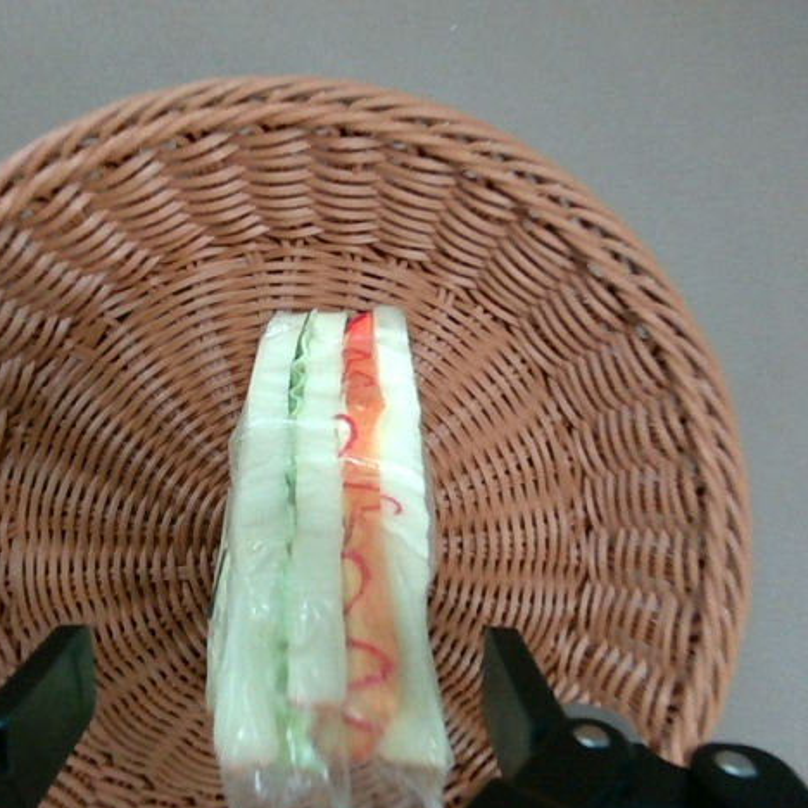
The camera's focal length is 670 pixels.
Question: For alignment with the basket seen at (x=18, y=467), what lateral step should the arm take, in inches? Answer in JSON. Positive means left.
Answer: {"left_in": 4.2}

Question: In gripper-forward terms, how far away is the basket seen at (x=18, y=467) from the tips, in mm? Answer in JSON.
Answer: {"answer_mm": 86}

